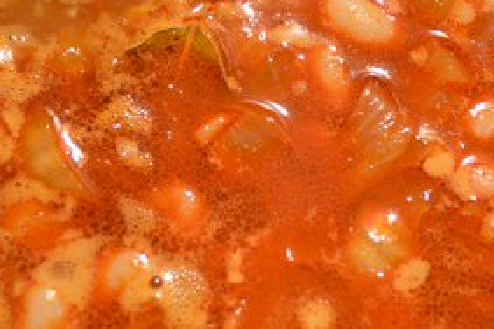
- Find the true width of the diced vegetable at column 375, row 128. Reply in plain English.
- Width-wise, the diced vegetable at column 375, row 128 comes in at 0.012 m.
- Looking at this photo, what's the depth of the diced vegetable at column 375, row 128? Reply in plain English.
- The z-distance from the camera to the diced vegetable at column 375, row 128 is 0.282 m.
